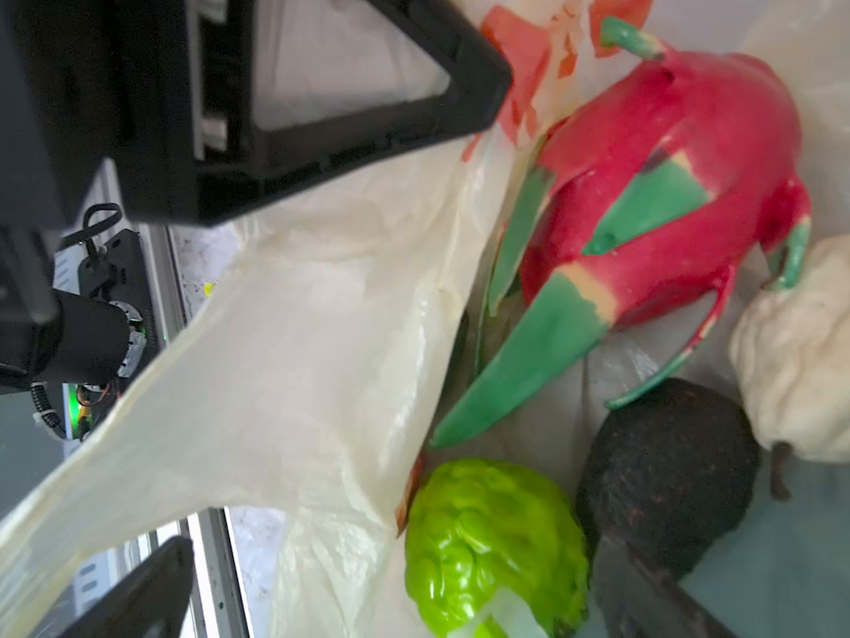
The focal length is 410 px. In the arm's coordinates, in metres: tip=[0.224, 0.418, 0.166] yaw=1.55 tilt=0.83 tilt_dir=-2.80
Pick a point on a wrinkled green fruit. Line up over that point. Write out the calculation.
Wrinkled green fruit: at (495, 532)
Going straight down, the gripper lands at: (459, 513)
Gap right in the picture ≈ 0.013 m
Gap up in the picture ≈ -0.006 m
Picture right, in the arm's axes = (cos(yaw), sin(yaw)) = (cos(1.55), sin(1.55)) = (0.021, 1.000)
Picture up, in the arm's axes = (-sin(yaw), cos(yaw)) = (-1.000, 0.021)
Move = gap right · picture right + gap up · picture up = 0.013 · (0.021, 1.000) + (-0.006) · (-1.000, 0.021) = (0.006, 0.013) m
New position = tip + move = (0.224, 0.418) + (0.006, 0.013) = (0.230, 0.431) m
Length of the move = √(0.006² + 0.013²) = 0.014 m
Lined up before moving (within 0.02 m)? 0.014 < 0.02, so yes
